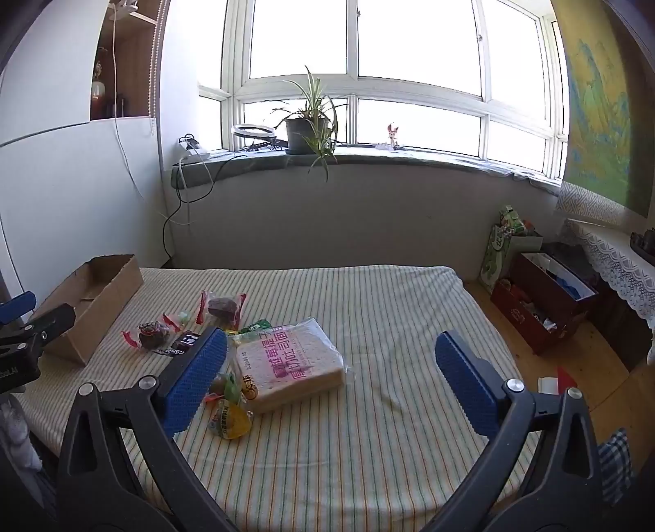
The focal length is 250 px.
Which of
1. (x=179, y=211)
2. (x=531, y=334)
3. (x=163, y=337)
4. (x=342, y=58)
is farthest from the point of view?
(x=342, y=58)

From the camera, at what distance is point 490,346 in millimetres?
273

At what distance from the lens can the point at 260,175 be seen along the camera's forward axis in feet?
2.322

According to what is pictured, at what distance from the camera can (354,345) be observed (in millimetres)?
303

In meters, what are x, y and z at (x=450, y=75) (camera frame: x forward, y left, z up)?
(1.153, -0.768, 1.167)

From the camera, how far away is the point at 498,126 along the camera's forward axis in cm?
124.9

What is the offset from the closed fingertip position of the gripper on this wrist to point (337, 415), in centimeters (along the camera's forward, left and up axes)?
(8.6, -0.6, -11.8)

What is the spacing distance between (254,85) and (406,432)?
5.336ft

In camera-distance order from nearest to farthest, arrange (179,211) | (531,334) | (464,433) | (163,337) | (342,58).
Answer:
(464,433) < (163,337) < (531,334) < (179,211) < (342,58)

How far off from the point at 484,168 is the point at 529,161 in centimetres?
124.4

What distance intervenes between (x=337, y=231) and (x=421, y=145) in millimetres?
1008

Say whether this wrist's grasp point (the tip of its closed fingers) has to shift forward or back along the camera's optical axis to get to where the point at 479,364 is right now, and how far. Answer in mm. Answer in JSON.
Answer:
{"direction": "back", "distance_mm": 57}

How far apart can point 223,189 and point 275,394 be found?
67.5cm

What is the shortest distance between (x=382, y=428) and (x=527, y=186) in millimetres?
956

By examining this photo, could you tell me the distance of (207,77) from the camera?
0.979m

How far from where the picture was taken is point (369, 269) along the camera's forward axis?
466mm

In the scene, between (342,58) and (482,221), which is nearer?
(482,221)

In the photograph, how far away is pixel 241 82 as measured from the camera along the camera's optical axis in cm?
116.2

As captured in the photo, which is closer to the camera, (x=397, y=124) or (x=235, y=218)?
(x=235, y=218)

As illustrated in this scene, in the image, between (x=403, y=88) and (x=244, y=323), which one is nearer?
(x=244, y=323)

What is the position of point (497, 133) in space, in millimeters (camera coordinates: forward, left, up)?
(1274, -1138, 854)

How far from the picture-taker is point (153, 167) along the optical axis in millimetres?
654

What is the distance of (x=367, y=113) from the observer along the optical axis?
1299mm

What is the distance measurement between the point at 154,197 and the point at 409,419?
90.2 cm

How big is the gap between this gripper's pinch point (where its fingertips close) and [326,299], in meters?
0.265

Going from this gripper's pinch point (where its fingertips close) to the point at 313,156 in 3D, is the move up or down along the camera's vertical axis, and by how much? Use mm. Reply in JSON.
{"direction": "up", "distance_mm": 334}

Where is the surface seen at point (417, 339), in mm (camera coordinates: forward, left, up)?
(306, -115, -106)
